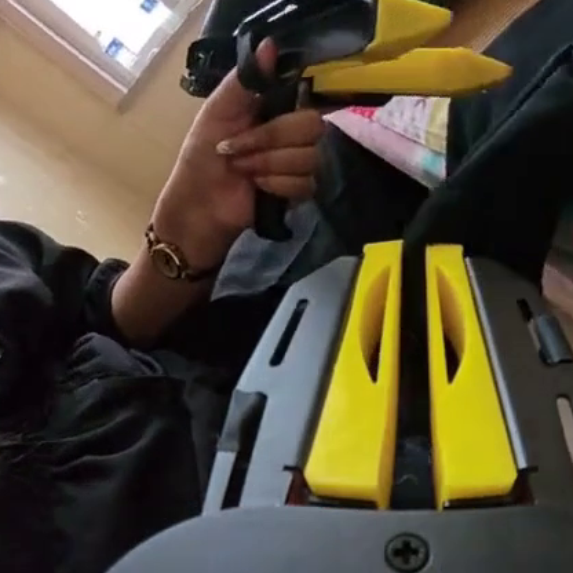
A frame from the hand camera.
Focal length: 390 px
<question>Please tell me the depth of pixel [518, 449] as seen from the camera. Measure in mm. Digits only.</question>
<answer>57</answer>
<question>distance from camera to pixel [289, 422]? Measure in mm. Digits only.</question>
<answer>74</answer>
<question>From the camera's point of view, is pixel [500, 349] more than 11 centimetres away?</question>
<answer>no</answer>
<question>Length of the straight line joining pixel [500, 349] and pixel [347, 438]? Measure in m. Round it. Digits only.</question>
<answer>0.04</answer>
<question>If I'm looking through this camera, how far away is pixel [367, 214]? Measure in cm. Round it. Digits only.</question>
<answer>44</answer>
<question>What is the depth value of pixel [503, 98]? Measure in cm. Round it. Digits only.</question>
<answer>25</answer>
